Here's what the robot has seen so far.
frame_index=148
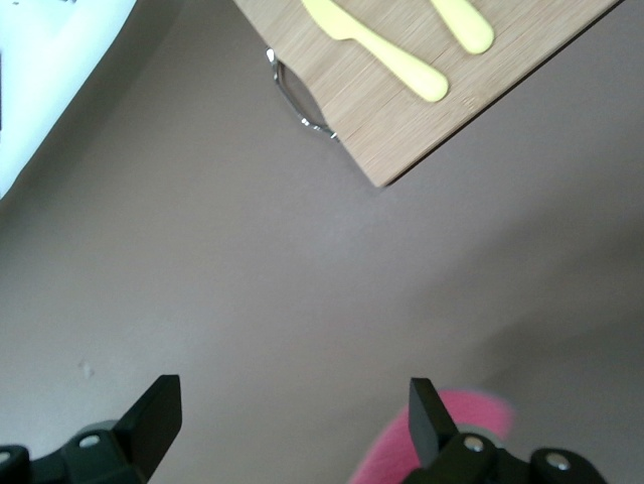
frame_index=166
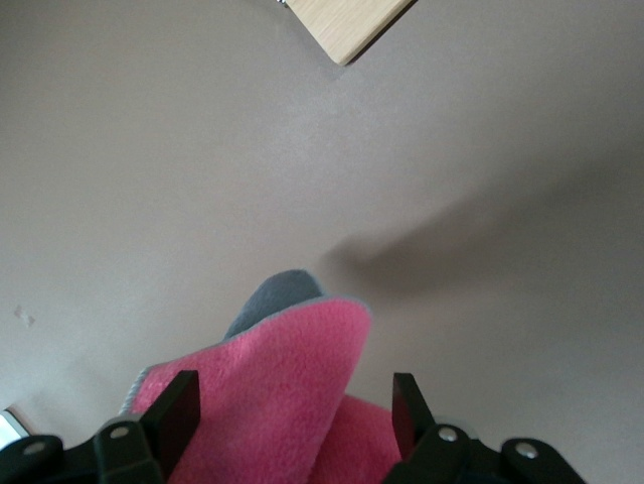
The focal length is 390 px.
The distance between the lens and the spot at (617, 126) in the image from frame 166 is twenty-six centimetres.
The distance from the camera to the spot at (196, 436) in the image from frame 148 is fifty centimetres.
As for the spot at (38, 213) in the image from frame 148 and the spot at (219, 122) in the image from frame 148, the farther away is the spot at (38, 213) in the image from frame 148.
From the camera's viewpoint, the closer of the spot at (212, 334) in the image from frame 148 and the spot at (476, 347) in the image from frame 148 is the spot at (476, 347) in the image from frame 148.
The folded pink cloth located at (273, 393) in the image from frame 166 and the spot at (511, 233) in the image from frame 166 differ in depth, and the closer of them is the folded pink cloth located at (273, 393) in the image from frame 166.
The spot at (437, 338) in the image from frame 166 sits thirty-four centimetres from the camera.
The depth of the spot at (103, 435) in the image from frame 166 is eleven centimetres.
